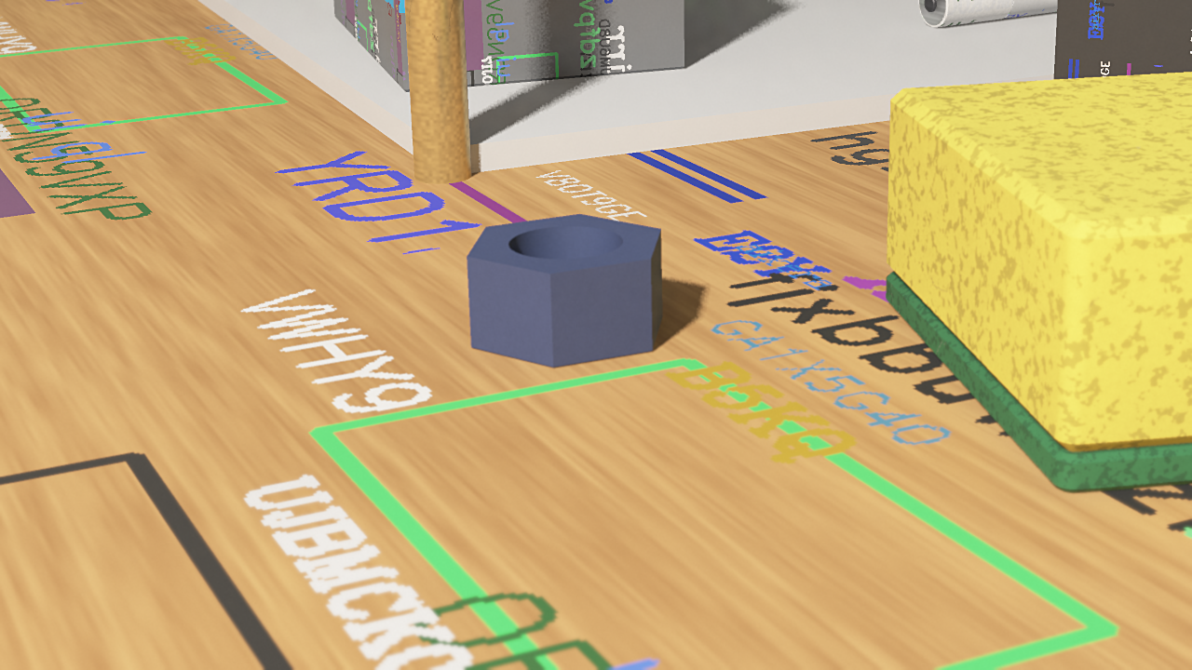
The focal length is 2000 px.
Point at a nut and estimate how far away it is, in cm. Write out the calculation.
Position in the image: (567, 292)
Edge pixels: (468, 295), (662, 286)
Span in the image = sqrt((662 - 468)^2 + (295 - 286)^2) = 194 px
Real span: about 3.4 cm
Distance from the camera = focal length * real span / span in the image = 2000 * 3.4 / 194 = 35.1 cm
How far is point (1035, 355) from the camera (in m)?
0.292
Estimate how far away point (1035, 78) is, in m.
0.521
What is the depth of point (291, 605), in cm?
26.0
